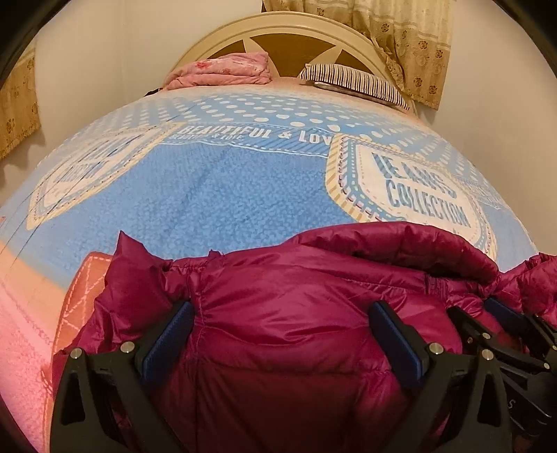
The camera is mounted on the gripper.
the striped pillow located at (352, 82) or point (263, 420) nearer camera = point (263, 420)
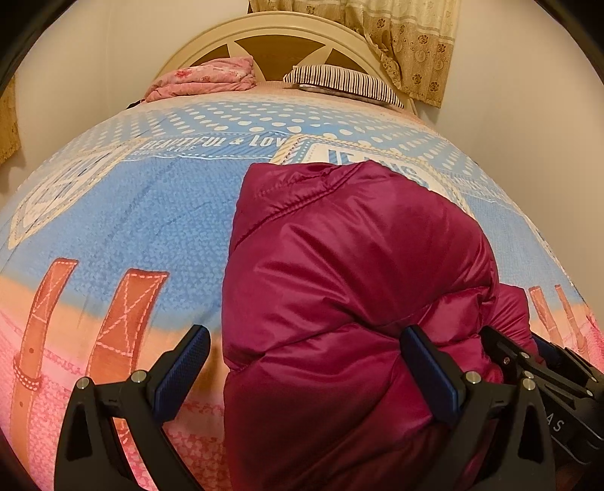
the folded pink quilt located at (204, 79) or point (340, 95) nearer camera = the folded pink quilt located at (204, 79)
